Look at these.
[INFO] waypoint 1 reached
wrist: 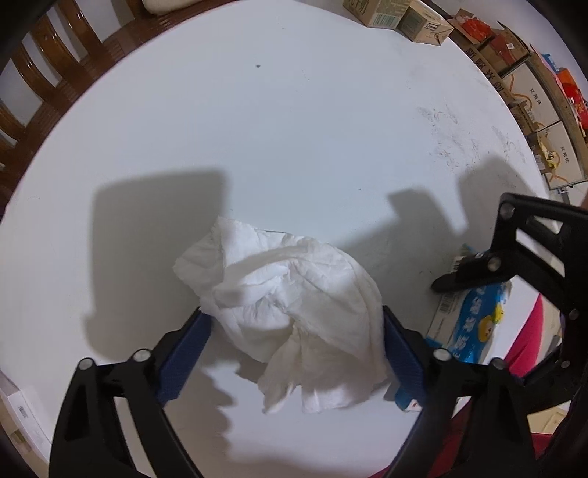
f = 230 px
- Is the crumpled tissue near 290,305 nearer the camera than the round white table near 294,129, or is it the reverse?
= crumpled tissue
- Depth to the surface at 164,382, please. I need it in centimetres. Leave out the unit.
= 6.0
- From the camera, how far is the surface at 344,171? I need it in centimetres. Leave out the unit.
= 12.5
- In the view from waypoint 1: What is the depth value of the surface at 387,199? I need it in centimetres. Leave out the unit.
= 12.7
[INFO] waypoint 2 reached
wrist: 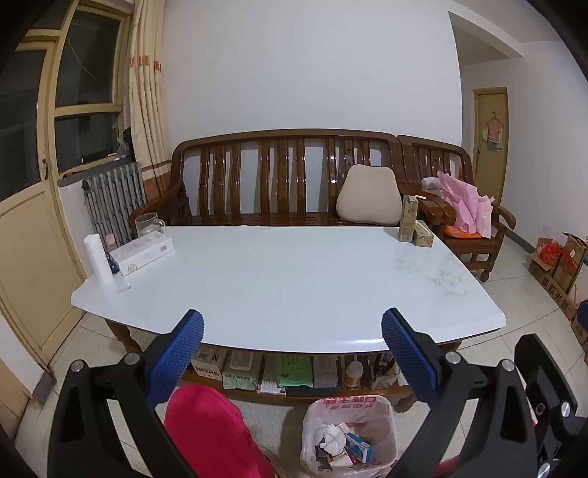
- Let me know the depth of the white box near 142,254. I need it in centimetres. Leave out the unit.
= 51.9
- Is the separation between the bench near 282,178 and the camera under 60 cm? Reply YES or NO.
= NO
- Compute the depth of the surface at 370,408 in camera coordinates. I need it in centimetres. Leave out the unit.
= 49.2
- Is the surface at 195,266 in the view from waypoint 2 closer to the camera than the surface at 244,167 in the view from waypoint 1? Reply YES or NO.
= NO
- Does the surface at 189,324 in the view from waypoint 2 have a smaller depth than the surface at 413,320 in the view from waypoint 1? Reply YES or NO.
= YES
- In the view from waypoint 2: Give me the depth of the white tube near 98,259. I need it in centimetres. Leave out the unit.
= 41.4
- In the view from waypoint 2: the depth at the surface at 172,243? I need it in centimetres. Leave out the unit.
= 60.1
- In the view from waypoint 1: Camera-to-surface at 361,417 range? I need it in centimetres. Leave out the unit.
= 12.2
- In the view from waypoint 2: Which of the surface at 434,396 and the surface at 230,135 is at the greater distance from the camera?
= surface at 230,135
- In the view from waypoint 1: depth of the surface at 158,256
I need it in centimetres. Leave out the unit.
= 11.5
